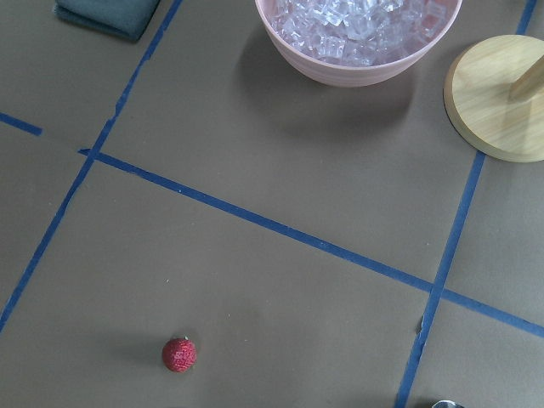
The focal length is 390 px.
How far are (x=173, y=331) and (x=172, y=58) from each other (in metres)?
0.31

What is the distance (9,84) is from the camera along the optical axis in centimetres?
47.4

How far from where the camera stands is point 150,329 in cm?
39.6

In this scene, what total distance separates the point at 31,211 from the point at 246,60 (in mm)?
296

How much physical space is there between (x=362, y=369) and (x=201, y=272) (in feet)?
0.61

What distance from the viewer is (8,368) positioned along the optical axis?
394 mm

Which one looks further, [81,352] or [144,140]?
[144,140]

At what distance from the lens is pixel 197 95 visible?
45.7 centimetres

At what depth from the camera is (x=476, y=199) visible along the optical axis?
41.0 cm

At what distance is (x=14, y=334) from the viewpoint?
1.319 ft

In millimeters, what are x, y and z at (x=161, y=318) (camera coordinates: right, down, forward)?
(-113, 117, 398)

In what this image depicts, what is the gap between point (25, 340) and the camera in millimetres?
400

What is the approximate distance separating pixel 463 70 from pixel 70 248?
0.47m

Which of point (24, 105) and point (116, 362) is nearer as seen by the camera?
point (116, 362)

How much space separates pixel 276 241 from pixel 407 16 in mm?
264

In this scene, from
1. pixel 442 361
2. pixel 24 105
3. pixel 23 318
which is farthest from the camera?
pixel 24 105

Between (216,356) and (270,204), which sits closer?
(216,356)

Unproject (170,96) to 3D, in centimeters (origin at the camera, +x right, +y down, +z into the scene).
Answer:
(-12.0, -12.4, 45.8)

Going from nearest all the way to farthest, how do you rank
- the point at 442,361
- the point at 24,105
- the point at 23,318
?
the point at 442,361 < the point at 23,318 < the point at 24,105

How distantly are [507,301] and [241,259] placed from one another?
266 mm

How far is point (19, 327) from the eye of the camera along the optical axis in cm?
40.3

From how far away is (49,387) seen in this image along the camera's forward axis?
38.8 centimetres

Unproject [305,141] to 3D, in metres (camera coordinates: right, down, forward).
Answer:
(0.036, -0.068, 0.436)
